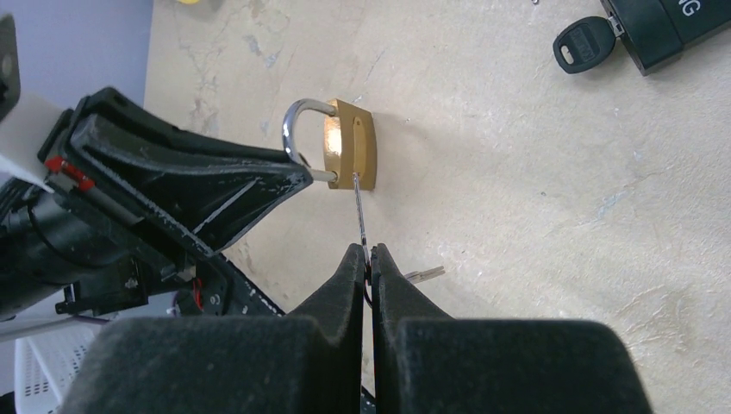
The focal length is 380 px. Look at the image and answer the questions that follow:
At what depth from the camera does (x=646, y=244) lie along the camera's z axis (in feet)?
0.67

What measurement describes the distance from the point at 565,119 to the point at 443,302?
15.2 centimetres

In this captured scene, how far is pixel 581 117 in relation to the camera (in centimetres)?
21.8

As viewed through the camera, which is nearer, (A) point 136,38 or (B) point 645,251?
(B) point 645,251

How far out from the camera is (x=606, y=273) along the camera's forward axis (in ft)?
0.71

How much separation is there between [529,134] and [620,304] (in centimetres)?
11.3

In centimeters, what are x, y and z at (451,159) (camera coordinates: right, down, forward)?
(5.7, -3.9, 27.3)

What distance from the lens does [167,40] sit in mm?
546

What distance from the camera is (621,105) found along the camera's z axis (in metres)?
0.20

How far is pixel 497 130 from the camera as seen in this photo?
0.25m

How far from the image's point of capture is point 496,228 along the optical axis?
0.838 ft

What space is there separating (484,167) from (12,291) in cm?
29.4

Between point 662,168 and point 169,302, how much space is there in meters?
0.63

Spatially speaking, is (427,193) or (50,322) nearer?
(427,193)

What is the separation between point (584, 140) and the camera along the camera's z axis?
0.22m

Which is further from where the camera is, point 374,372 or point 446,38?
point 446,38

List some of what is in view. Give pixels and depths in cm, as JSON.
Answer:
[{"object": "black-headed key", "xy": [582, 43], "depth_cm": 20.0}, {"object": "brass padlock", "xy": [349, 142], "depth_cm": 28.7}, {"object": "black padlock", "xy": [668, 26], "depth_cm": 17.0}]

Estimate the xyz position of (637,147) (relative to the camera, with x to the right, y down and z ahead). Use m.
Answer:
(0.145, -0.036, 0.202)
